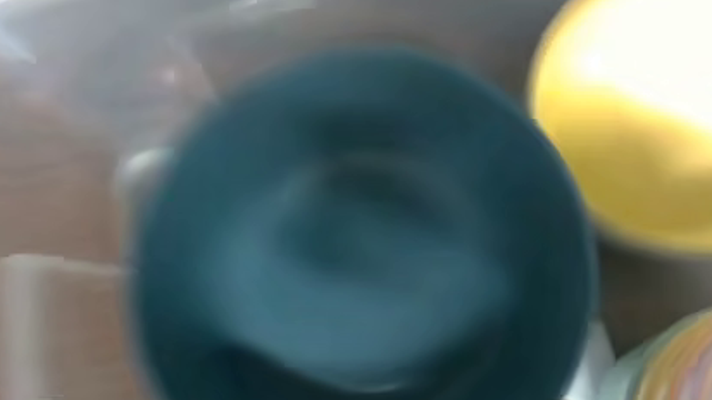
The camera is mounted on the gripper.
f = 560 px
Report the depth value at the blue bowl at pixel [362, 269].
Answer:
Roughly 0.259 meters.
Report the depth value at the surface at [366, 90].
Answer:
Roughly 0.227 meters.
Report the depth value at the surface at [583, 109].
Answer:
Roughly 0.268 meters.
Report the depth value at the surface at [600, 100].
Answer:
Roughly 0.270 meters.
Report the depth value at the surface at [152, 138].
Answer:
Roughly 0.342 meters.
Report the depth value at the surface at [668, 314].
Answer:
Roughly 0.276 meters.
